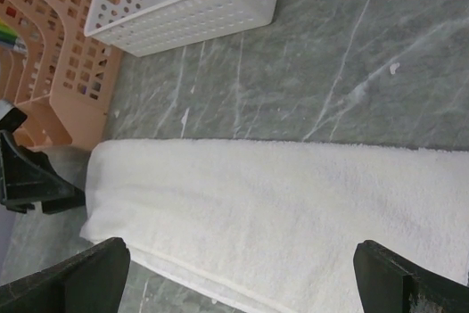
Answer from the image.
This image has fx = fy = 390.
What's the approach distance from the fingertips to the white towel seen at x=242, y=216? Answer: 15.1 cm.
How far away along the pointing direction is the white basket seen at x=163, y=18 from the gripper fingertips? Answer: 36.2 cm.
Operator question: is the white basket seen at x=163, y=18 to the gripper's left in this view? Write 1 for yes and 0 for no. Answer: 1
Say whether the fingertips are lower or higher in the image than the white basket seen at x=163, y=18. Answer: Lower.
